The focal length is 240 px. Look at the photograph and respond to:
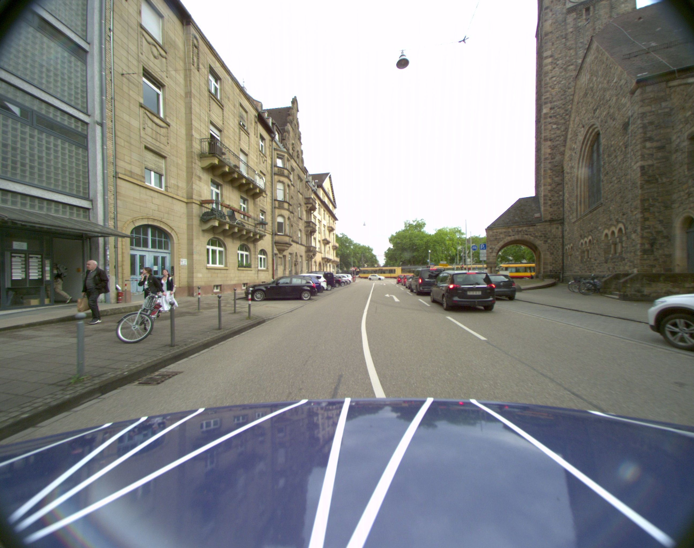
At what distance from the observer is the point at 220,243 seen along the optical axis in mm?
16393

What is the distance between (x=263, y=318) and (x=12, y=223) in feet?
22.4

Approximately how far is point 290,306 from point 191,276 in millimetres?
6057

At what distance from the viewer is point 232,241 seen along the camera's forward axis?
1735 centimetres

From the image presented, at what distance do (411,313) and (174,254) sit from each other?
40.9 ft

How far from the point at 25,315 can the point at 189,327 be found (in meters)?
5.30

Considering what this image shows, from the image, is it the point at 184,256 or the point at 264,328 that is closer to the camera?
the point at 264,328

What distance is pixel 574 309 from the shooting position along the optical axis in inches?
396

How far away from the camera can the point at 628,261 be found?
13.0 meters

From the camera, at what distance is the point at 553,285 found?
21.7 m

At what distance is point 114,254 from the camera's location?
9966 mm

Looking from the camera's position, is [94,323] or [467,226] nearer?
[94,323]

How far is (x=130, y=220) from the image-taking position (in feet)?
34.9

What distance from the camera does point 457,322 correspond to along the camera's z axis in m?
8.40

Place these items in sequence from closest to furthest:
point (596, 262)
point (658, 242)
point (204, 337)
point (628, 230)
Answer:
point (204, 337), point (658, 242), point (628, 230), point (596, 262)

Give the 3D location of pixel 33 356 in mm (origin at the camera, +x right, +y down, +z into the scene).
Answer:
(-5974, 1518, 4625)

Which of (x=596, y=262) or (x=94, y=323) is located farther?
(x=596, y=262)

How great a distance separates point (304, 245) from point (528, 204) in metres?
28.9

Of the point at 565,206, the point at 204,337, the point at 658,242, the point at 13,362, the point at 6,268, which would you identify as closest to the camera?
the point at 13,362

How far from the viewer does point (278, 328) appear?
785 centimetres

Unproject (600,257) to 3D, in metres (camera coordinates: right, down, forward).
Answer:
(17.15, -1.35, 16.59)

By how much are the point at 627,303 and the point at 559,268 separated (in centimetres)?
1841

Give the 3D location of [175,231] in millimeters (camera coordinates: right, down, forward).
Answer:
(-9189, -2394, 12983)
